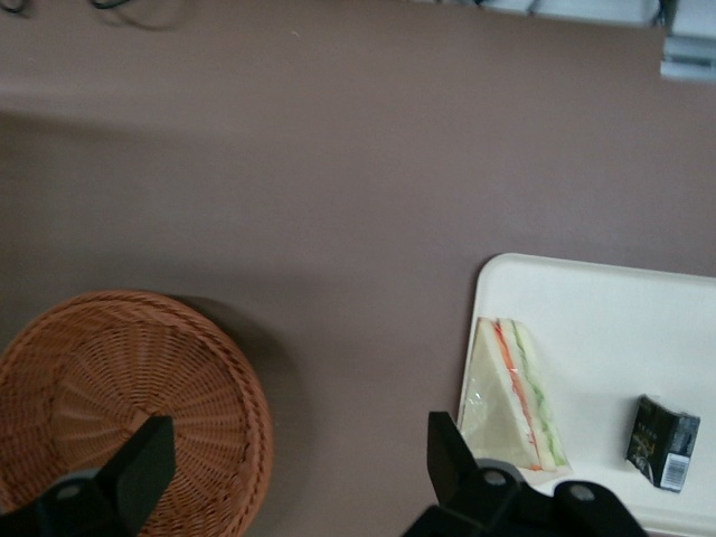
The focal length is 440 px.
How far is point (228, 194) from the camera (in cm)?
46.0
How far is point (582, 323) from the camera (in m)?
0.445
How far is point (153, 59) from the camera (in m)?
0.458
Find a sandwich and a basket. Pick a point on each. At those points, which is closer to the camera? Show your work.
Sandwich: at (508, 424), depth ≈ 39.1 cm
Basket: at (113, 358), depth ≈ 46.3 cm
Compare the depths: 39.1 < 46.3
Answer: sandwich
